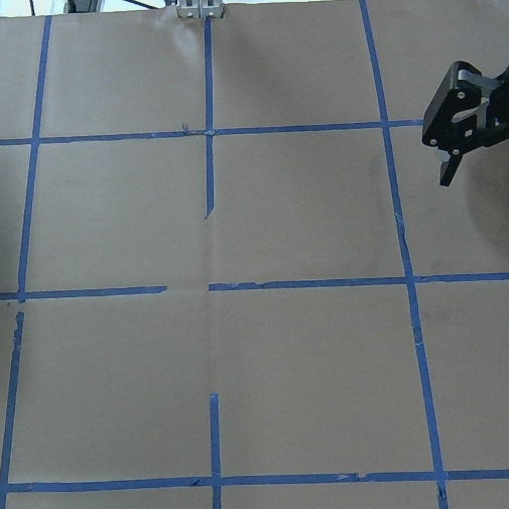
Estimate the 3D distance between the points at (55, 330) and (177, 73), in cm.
42.9
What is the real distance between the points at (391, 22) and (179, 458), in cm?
71.0
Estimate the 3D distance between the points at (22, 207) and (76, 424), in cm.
31.0
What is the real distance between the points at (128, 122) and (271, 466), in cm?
51.4
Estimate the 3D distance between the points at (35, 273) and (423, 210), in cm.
50.8
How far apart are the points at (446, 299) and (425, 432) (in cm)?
17.0
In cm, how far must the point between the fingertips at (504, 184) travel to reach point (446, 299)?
32.7
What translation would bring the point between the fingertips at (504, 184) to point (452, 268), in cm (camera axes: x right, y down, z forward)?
7.5, 5.2, 32.1
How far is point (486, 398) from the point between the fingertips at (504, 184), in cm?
33.7
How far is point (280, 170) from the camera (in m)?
0.949
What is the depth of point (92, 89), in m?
1.029
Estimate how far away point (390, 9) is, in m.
1.050
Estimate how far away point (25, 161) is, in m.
0.982
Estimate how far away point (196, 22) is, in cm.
105.2
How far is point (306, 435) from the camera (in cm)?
80.3
